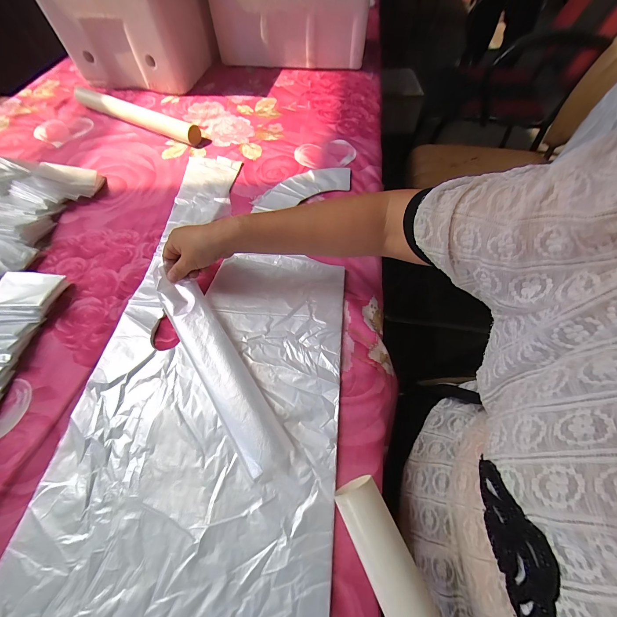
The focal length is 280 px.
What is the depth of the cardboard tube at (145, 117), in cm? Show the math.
Opposite edges: (74, 95), (202, 138)
Actual size: about 30.3 cm
Apparent size = sqrt((202 - 74)^2 + (138 - 95)^2) = 135 px
Depth = focal length * actual size / apparent size = 280 * 30.3 / 135 = 62.8 cm
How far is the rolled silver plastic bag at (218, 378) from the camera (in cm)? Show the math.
Opposite edges: (164, 275), (278, 471)
Actual size: about 27.7 cm
Apparent size = sqrt((278 - 164)^2 + (471 - 275)^2) = 227 px
Depth = focal length * actual size / apparent size = 280 * 27.7 / 227 = 34.2 cm
